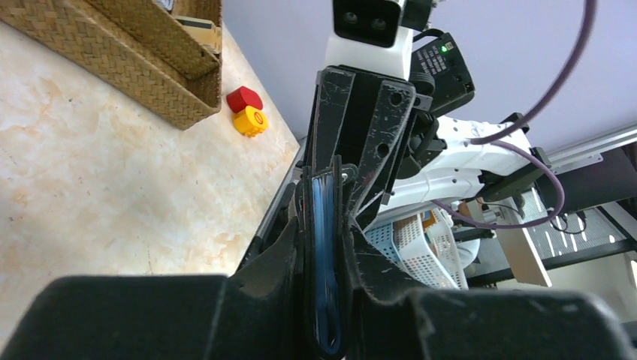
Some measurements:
### If the gripper moves 6 in in the direction it points, is it still short of the yellow block seen at (x=251, y=123), or not?
Yes

### lateral offset of the yellow block seen at (x=251, y=123) from the gripper fingers, in inches? Round it. Use a full sentence.
The lateral shift required before the jaws line up with the yellow block seen at (x=251, y=123) is 5 in left.

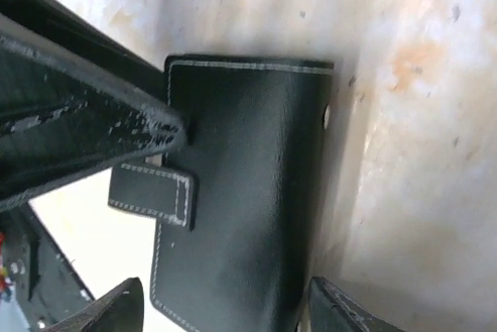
### If the gripper moves 0.5 in in the direction it points, is it still short of the card holder seen at (x=228, y=194), or not?
Yes

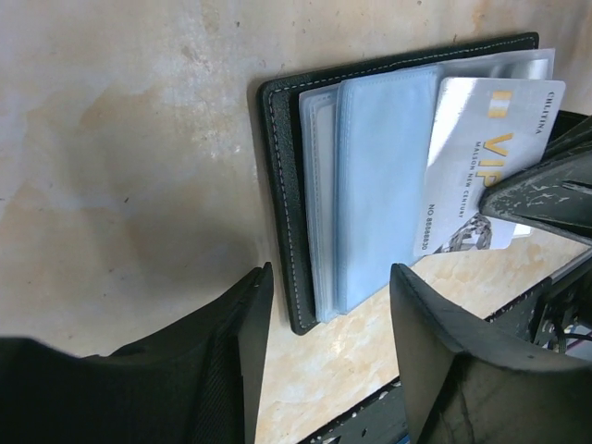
### If the gripper moves 2 in in the direction it points, is it still short of the pale VIP card seen at (x=495, y=115), or not?
Yes

